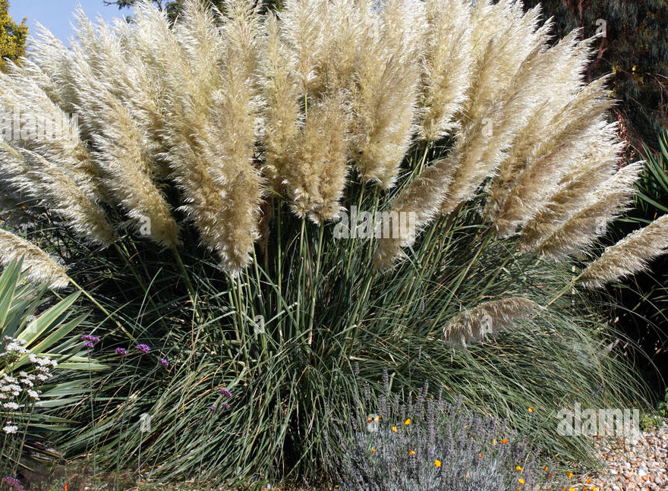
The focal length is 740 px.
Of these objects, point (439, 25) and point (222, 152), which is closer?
point (222, 152)

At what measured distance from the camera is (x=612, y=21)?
798 inches

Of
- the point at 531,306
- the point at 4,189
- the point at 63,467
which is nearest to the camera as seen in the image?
the point at 531,306

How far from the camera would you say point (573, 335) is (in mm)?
4834

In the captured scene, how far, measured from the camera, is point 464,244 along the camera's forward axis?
490cm

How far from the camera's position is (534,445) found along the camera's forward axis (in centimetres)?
416

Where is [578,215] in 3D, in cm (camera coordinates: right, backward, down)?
(142, -421, -17)

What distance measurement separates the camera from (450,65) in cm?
422

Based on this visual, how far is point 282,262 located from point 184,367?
853mm

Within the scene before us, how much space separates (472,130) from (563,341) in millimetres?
1518

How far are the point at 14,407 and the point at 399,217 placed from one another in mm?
1996

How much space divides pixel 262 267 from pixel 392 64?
4.66ft

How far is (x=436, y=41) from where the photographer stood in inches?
174

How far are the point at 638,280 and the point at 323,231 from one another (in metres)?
3.03

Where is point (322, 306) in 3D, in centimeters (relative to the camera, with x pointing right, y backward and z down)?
(-6, -432, 36)

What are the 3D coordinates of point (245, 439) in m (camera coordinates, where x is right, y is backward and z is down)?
(-0.46, -3.89, 1.02)

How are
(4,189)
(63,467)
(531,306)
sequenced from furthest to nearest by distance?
(4,189) → (63,467) → (531,306)

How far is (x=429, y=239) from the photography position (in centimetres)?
454

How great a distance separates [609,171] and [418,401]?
168 centimetres

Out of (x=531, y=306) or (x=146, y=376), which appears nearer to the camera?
(x=531, y=306)

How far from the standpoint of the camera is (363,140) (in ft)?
12.8

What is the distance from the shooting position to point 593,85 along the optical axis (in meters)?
4.41
